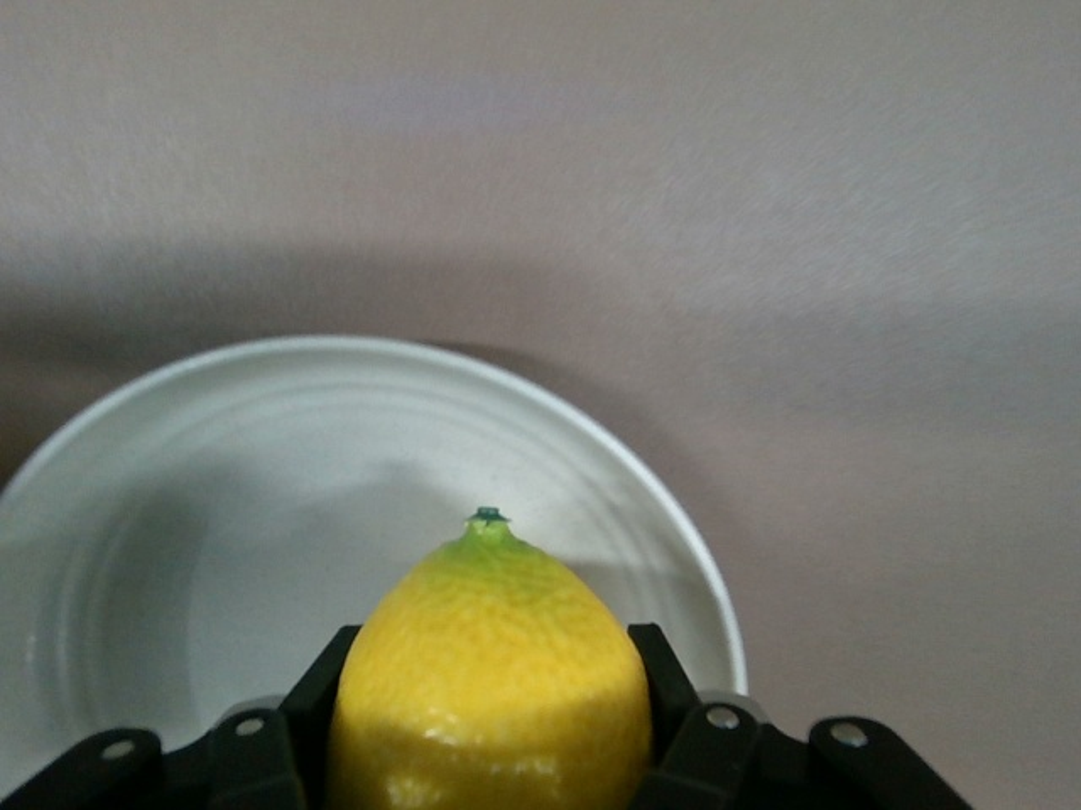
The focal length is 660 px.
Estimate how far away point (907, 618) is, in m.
0.173
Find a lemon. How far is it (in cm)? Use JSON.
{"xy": [494, 691], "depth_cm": 10.5}
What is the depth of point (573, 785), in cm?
10.0
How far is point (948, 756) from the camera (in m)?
0.179
